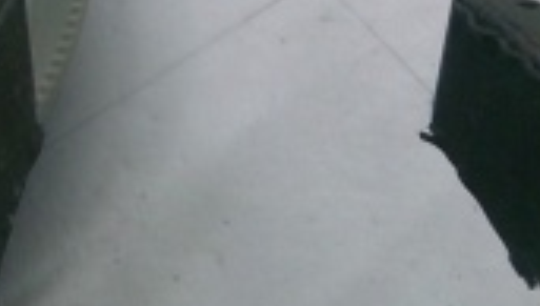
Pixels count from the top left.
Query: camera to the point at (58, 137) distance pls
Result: 6.0 inches.
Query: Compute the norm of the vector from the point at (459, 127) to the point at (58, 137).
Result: 3.5 inches.
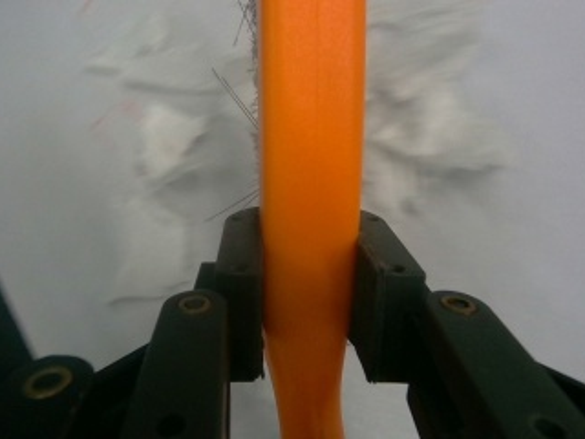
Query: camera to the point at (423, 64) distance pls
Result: 8.5 inches.
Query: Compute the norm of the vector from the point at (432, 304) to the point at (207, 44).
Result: 8.0 inches.
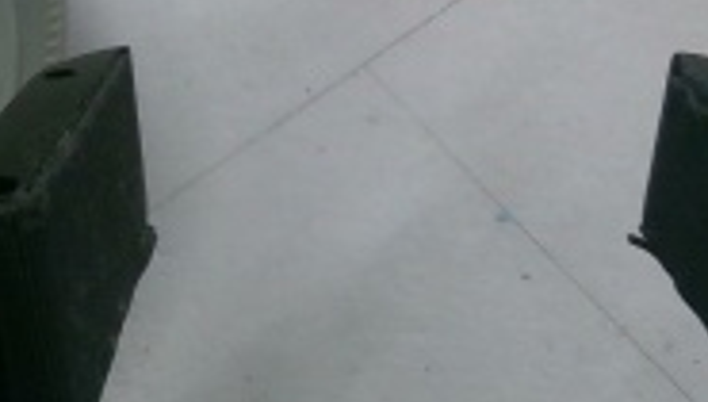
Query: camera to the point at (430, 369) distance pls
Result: 5.7 inches.
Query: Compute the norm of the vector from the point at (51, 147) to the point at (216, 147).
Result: 3.2 inches.
